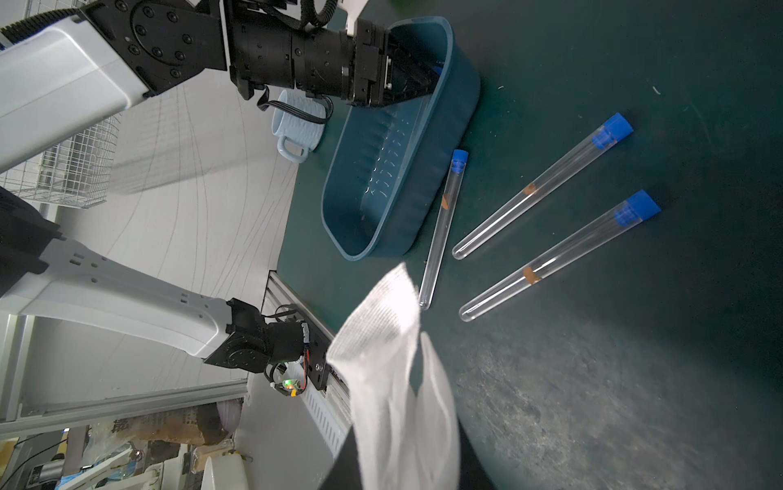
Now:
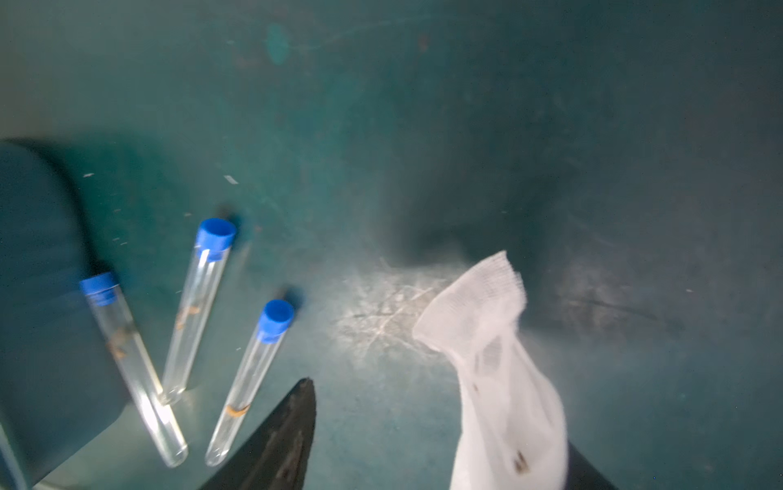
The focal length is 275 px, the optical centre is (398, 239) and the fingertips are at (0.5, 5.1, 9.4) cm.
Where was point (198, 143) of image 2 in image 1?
[634, 62]
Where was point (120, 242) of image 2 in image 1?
[492, 135]
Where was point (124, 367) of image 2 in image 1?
[442, 217]
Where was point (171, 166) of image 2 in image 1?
[588, 81]
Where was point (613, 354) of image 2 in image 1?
out of view
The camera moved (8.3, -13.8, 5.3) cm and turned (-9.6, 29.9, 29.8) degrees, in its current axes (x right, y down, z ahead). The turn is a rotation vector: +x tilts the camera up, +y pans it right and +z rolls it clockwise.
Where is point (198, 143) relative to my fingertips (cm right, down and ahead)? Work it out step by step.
Same point in image 1: (634, 62)
Lens distortion: small
Corrected for the turn = (634, 62) rotated by (9.6, -29.9, -29.8) degrees = (357, -28)
Shift in y = -28 - 143 = -171 px
Pixels from centre = -28 - 239 = -267 px
Depth = (focal length * move down - pixels from centre * move ahead) / shift = (275 * (-13.8) - (-267) * 5.3) / (-171) = (-3795 - (-1415.1)) / (-171) = -2379.9 / (-171) = 13.9 cm
Right of the camera ≈ -10.2 cm
Down from the camera ≈ -4.6 cm
From the fingertips = (right, down, depth) - fingertips = (-10.2, -4.6, 13.9) - (0.5, 5.1, 9.4) = (-10.7, -9.7, 4.5) cm
If I closed now, would that point be between the fingertips? no
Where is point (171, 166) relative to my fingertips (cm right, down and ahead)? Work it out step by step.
Same point in image 1: (588, 81)
Lens distortion: small
Corrected for the turn = (588, 81) rotated by (9.6, -29.9, -29.8) degrees = (329, -2)
Shift in y = -2 - 166 = -168 px
Pixels from centre = -2 - 239 = -241 px
Depth = (focal length * move down - pixels from centre * move ahead) / shift = (275 * (-13.8) - (-241) * 5.3) / (-168) = (-3795 - (-1277.3)) / (-168) = -2517.7 / (-168) = 15.0 cm
Right of the camera ≈ -12.5 cm
Down from the camera ≈ -3.7 cm
From the fingertips = (right, down, depth) - fingertips = (-12.5, -3.7, 15.0) - (0.5, 5.1, 9.4) = (-13.0, -8.8, 5.6) cm
If I closed now, would that point be between the fingertips? no
